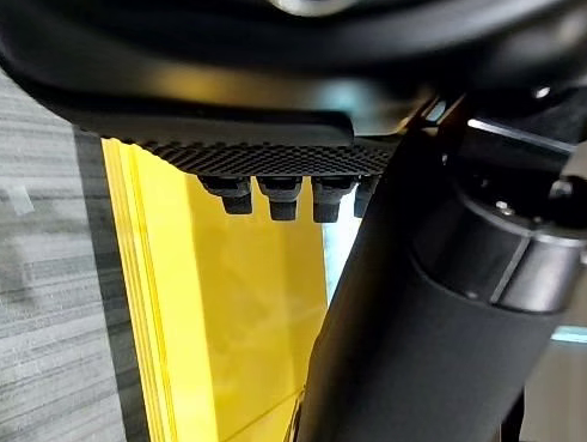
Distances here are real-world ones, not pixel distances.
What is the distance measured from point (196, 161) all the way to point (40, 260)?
63.2cm

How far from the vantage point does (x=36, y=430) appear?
0.563m

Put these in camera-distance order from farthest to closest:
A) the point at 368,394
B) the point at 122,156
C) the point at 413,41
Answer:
1. the point at 122,156
2. the point at 368,394
3. the point at 413,41

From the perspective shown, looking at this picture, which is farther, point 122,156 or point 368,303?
point 122,156

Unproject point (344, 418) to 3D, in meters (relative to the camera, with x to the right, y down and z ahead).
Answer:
(0.011, 0.041, 0.072)

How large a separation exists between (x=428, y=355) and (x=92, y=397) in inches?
29.21

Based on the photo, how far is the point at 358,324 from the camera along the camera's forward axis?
0.067m

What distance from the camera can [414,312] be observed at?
59 mm

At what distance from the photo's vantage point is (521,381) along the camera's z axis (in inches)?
2.47

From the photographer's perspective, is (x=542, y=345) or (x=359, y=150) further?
(x=359, y=150)

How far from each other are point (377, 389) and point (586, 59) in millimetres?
61

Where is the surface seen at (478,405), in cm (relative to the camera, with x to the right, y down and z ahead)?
(3.4, 3.4, 6.3)

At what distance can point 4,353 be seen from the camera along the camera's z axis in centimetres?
54.4

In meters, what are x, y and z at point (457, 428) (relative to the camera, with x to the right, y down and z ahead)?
(0.031, 0.039, 0.065)

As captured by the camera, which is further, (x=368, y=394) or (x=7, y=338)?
(x=7, y=338)

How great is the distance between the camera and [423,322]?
0.059 m

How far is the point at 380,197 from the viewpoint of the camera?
66 millimetres

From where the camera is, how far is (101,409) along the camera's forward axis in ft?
2.106

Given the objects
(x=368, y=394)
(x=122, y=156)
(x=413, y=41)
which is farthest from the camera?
(x=122, y=156)

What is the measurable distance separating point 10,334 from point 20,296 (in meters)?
0.057

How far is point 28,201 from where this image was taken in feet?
1.930

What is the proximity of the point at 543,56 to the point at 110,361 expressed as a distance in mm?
763

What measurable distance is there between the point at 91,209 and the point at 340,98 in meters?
0.702
